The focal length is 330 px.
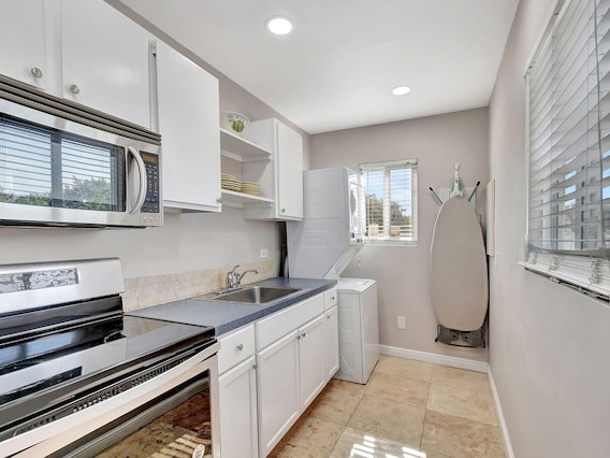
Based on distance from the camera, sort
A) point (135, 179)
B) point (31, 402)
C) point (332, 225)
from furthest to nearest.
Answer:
point (332, 225) > point (135, 179) > point (31, 402)

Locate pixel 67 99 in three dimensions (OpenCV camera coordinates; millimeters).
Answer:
(-850, -462, 1147)

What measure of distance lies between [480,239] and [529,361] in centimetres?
174

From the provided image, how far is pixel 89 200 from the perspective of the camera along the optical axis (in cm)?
121

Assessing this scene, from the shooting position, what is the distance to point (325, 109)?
317 centimetres

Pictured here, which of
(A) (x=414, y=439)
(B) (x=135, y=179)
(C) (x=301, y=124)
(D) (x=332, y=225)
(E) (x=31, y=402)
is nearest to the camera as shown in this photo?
(E) (x=31, y=402)

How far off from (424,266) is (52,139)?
3238 millimetres

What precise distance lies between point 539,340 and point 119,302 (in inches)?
72.2

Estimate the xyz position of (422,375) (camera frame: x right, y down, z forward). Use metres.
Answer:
(1.09, 1.36, 3.15)

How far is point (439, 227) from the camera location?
326 cm

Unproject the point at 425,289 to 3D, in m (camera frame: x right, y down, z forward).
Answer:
(1.23, 0.62, 3.47)

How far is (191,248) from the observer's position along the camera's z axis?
216 centimetres

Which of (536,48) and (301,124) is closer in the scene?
(536,48)

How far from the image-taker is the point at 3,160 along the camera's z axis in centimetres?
98

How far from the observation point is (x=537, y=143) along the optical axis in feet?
4.81

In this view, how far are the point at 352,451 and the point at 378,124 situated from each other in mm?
3008

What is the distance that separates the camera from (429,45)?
85.5 inches

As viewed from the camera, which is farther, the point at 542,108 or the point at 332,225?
the point at 332,225

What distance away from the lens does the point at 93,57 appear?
1241 mm

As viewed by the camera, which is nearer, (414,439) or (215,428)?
(215,428)

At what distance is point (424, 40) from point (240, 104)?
141 centimetres

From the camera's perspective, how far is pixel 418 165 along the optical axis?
3.51 m

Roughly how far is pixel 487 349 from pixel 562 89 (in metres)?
2.77
